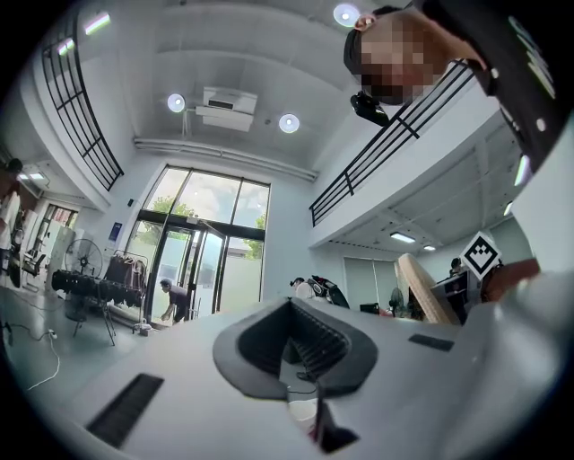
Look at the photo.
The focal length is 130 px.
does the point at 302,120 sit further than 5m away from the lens No
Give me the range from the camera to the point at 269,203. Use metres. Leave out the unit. 3.73
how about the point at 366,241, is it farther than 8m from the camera No
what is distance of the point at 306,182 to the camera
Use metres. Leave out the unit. 4.55
